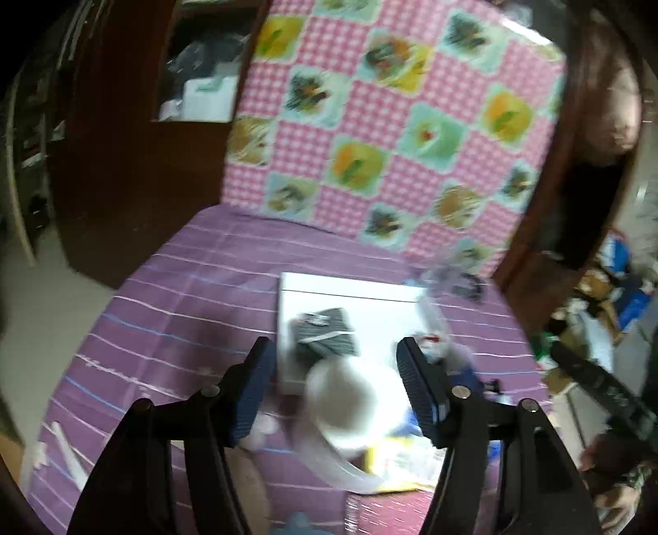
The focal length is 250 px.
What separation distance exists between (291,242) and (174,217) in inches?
15.37

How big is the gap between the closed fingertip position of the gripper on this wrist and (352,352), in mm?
186

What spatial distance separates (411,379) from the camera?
3.60 inches

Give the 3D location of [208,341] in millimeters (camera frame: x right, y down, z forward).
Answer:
(-174, 91, 309)

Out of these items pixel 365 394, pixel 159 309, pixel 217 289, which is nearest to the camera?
pixel 365 394

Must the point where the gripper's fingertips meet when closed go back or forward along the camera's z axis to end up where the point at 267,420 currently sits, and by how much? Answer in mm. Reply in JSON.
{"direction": "forward", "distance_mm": 116}

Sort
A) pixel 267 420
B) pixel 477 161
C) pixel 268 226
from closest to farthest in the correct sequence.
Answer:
pixel 267 420 → pixel 477 161 → pixel 268 226

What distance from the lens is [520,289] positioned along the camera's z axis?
67.9 centimetres

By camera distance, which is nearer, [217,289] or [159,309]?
[159,309]

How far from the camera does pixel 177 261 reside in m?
0.412

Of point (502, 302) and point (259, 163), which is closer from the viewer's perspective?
point (259, 163)

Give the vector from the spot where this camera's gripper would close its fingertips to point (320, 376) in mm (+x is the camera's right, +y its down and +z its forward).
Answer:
(-9, 35, 36)

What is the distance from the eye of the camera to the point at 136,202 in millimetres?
587

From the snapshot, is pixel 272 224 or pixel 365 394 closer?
pixel 365 394

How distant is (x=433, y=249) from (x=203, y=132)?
660 mm

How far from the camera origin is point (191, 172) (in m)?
0.539

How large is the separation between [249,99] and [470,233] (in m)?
0.607

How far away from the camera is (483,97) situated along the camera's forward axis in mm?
334

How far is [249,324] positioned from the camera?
0.352 meters

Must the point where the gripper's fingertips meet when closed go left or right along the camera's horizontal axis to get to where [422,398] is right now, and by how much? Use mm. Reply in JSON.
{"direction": "right", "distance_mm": 31}

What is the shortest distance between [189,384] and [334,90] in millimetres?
542

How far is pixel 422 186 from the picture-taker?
19.73 inches

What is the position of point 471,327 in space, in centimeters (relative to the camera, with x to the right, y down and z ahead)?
(28.9, 10.9, 47.1)

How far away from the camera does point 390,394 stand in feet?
0.540

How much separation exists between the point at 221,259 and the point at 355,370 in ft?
1.230

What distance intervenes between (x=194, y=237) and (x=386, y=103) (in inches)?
18.96

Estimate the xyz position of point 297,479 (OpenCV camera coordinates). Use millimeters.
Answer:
(-39, 215, 200)
